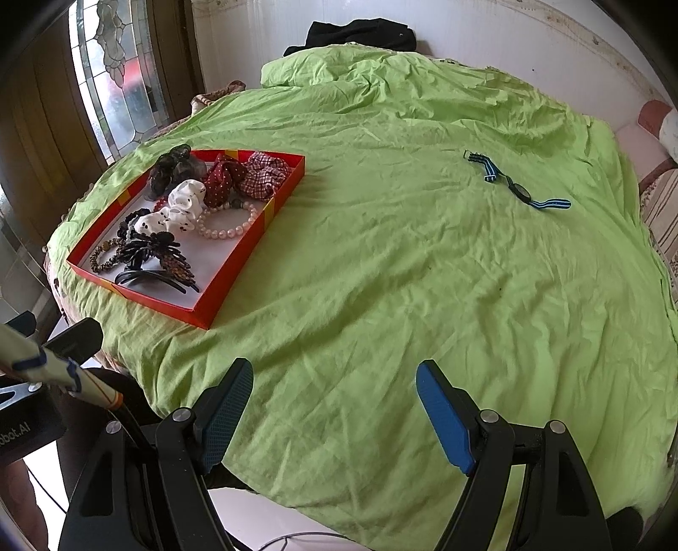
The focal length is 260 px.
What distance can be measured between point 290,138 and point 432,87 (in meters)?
0.37

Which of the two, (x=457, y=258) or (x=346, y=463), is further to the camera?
(x=457, y=258)

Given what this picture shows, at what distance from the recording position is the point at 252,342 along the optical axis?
0.611 feet

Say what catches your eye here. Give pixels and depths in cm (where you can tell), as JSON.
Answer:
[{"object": "pearl bracelet", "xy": [229, 223]}, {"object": "black garment", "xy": [360, 33]}, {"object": "white spotted scrunchie", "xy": [178, 211], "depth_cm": 22.5}, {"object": "shallow red box", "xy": [221, 284], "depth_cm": 20.2}, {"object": "blue striped watch strap", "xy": [516, 188], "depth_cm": 34.1}, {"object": "green sheet", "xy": [381, 276], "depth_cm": 23.2}]

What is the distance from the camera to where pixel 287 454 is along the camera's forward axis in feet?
0.50

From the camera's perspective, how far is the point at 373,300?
8.55 inches

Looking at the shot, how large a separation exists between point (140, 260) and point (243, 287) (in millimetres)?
117

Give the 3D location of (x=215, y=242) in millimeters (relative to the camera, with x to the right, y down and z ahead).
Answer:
(-126, -52, 249)

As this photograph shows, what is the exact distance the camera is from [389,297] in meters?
0.22

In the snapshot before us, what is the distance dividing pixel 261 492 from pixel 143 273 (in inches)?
8.49

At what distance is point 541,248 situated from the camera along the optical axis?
10.70 inches

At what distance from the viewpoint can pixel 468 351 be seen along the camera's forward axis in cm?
18.7

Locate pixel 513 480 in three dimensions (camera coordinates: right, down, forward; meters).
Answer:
(0.132, 0.140, 0.119)

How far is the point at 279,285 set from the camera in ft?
0.73

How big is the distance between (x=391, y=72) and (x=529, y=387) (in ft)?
2.21

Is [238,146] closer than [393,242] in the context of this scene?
No

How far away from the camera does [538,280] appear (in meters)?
0.24
